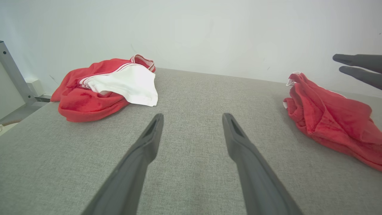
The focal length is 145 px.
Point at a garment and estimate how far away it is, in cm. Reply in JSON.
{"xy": [328, 119], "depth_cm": 21.5}
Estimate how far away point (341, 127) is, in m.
0.21
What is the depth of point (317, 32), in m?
0.53
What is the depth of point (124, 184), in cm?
6.1
